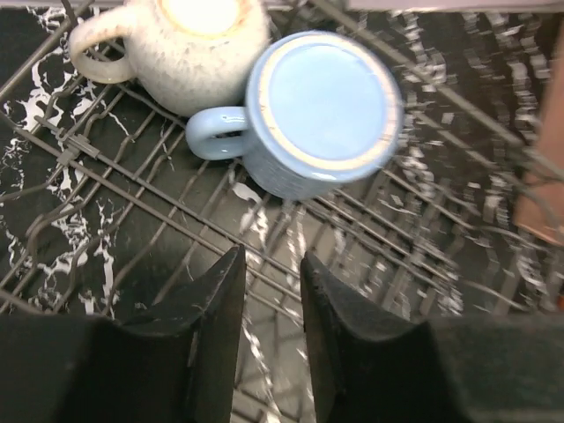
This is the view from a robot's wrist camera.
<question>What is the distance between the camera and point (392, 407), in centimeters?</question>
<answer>That's 4.0 cm.</answer>
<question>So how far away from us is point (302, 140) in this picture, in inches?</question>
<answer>Close to 8.1 in.</answer>
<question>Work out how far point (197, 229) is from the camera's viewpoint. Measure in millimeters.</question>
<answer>276 mm.</answer>
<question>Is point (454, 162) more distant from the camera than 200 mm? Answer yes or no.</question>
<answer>yes</answer>
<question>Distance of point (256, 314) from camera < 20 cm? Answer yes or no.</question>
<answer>no</answer>
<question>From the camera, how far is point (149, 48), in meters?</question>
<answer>Roughly 0.201 m.</answer>
